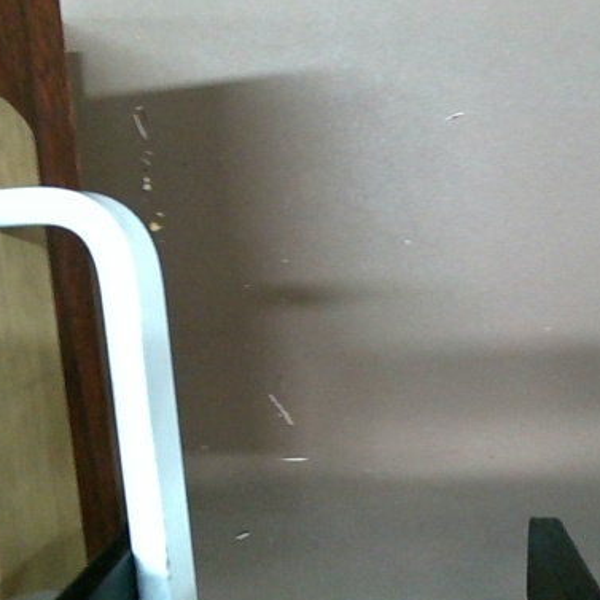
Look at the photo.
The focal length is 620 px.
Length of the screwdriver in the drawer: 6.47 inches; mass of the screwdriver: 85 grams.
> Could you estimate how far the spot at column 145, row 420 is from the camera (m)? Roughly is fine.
0.12
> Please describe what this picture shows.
The picture shows a plain greyish surface scattered with small pale bits of debris, with a curved white bar and a reddish-brown edge on the left and dark shapes at the bottom.
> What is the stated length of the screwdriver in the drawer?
6.47 inches
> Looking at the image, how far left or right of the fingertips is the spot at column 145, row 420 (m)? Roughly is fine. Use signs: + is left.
0.04
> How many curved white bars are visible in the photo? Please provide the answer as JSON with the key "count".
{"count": 1}
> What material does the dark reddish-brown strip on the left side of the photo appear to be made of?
It appears to be made of wood.
